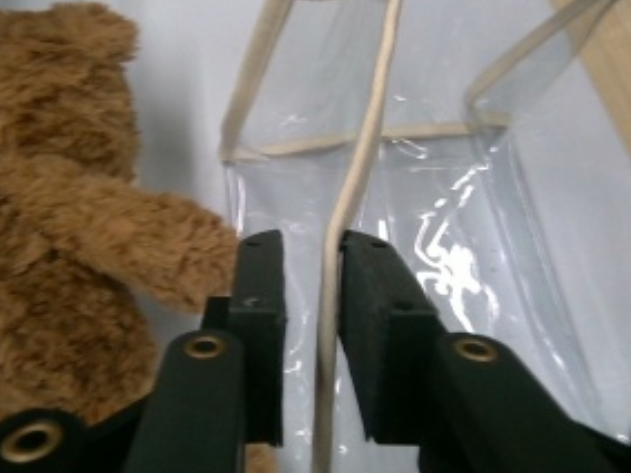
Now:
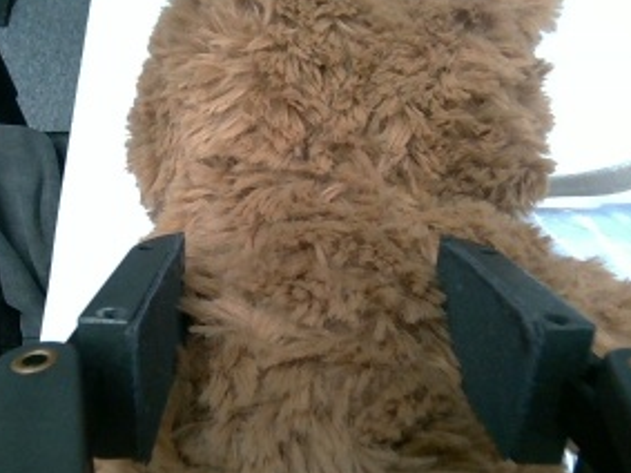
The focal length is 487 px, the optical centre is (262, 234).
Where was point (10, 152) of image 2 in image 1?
out of view
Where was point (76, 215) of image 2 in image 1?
out of view
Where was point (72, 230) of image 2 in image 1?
out of view
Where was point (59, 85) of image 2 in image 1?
out of view
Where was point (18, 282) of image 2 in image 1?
out of view
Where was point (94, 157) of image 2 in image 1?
out of view
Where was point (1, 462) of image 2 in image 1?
on the gripper
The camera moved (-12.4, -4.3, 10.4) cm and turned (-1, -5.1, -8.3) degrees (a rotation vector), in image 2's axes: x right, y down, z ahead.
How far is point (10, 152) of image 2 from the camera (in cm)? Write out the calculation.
In image 1: out of view, so can't triangulate
Depth ≈ 35.3 cm
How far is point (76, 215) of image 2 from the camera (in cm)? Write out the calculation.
In image 1: out of view, so can't triangulate
Depth ≈ 22.9 cm
